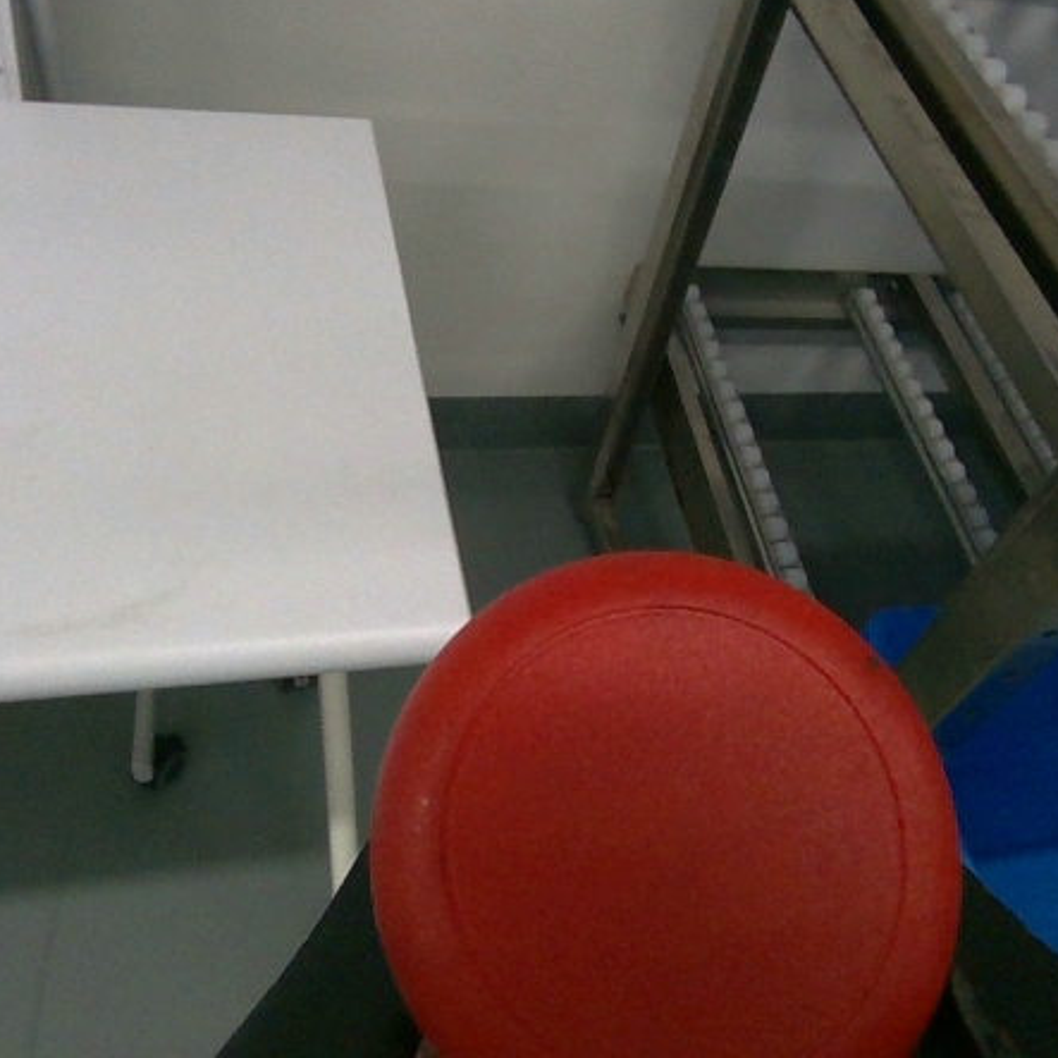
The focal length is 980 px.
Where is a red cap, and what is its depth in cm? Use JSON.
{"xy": [667, 820], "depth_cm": 6.4}
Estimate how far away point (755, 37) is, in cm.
92.5
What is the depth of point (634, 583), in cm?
6.9
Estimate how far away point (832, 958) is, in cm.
6.0
